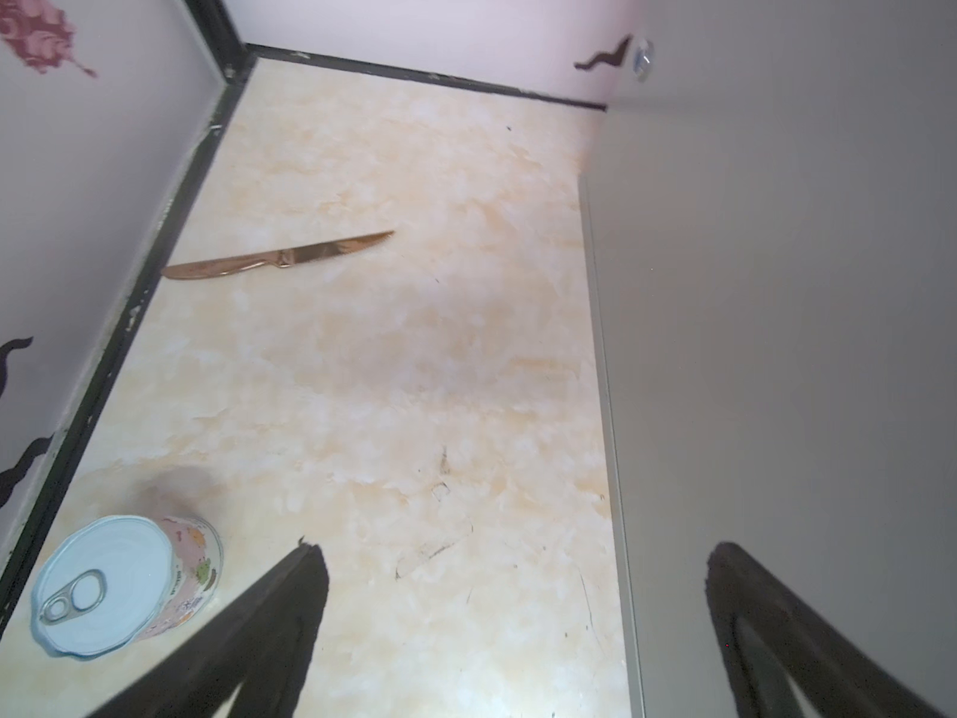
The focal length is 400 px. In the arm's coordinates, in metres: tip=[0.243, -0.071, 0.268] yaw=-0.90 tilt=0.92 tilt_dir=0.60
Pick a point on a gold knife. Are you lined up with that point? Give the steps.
Gold knife: at (283, 258)
Where the gripper would land if it went straight down: (476, 555)
Offset right in the image ≈ -0.204 m
Offset up in the image ≈ 0.254 m
Image right, in the arm's axes = (cos(yaw), sin(yaw)) = (cos(-0.90), sin(-0.90)) = (0.622, -0.783)
Image up, in the arm's axes = (-sin(yaw), cos(yaw)) = (0.783, 0.622)
Move = offset right × image right + offset up × image up = -0.204 × (0.622, -0.783) + 0.254 × (0.783, 0.622) = (0.072, 0.318) m
New position = tip + move = (0.243, -0.071) + (0.072, 0.318) = (0.315, 0.247) m
Length of the move = √(0.072² + 0.318²) = 0.326 m
Lined up (within 0.02 m)? 0.326 ≥ 0.02, so no
